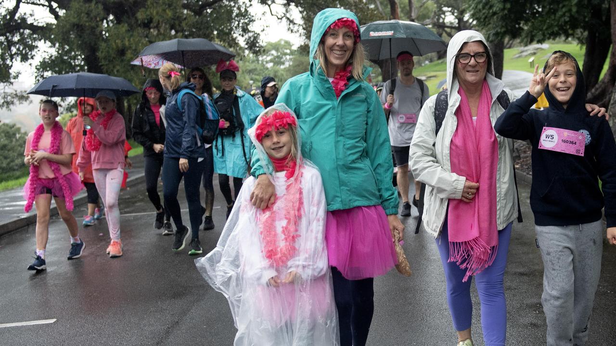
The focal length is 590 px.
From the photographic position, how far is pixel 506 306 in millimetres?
4680

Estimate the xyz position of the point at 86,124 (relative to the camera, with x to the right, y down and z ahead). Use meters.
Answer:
(-2.66, -0.58, 7.11)

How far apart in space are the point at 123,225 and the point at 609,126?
7.65 meters

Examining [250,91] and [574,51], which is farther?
[574,51]

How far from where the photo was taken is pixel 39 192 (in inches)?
263

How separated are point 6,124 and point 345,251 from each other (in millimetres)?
30770

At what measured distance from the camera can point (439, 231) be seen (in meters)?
3.67

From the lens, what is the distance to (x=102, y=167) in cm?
718

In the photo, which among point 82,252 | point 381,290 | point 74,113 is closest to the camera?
point 381,290

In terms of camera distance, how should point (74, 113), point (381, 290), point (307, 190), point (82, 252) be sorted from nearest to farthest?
point (307, 190) → point (381, 290) → point (82, 252) → point (74, 113)

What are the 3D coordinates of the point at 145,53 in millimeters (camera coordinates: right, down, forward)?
(-2255, -1656, 8219)

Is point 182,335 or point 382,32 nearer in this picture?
point 182,335

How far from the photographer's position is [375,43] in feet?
28.6

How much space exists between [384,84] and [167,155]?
3.29 meters

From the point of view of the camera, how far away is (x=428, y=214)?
12.5 ft

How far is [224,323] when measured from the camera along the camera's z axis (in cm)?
468

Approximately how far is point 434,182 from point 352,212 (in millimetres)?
576

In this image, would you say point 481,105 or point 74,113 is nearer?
point 481,105

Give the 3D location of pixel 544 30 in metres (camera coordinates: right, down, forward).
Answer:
(5.18, -3.14, 13.02)

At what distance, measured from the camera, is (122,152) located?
24.2 ft

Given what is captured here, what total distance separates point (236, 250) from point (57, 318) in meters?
2.62

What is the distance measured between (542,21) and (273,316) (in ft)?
39.3

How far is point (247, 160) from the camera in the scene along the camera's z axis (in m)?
7.85
